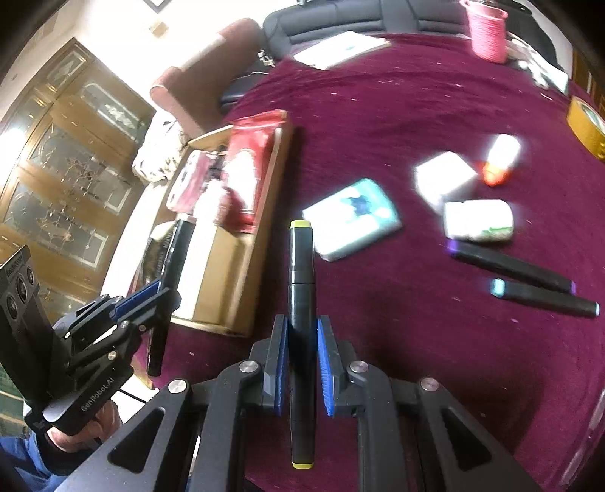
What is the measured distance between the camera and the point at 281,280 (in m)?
0.234

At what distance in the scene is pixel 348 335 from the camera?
0.614ft

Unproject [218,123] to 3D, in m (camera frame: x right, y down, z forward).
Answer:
(-0.514, -0.878, 1.232)

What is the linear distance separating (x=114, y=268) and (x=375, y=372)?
309.2 centimetres

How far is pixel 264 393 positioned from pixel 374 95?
0.392 metres

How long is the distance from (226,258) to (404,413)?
226 millimetres

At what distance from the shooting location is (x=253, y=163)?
26.2 cm

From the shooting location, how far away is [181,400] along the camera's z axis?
56 millimetres

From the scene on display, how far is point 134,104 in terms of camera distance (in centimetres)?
198.0

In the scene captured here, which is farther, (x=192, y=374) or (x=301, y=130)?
(x=301, y=130)

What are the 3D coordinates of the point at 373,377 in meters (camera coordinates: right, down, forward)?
(0.026, 0.041, 0.072)

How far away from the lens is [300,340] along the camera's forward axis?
0.356ft

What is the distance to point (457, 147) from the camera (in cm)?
19.8

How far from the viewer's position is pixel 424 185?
0.598 ft

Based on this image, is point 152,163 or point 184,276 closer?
point 184,276

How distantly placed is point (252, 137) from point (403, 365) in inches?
12.19

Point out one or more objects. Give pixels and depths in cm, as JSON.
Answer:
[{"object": "white bottle", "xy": [478, 221], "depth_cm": 14.4}, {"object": "teal packet", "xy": [354, 220], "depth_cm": 20.4}]

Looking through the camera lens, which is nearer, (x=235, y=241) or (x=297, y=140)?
(x=235, y=241)
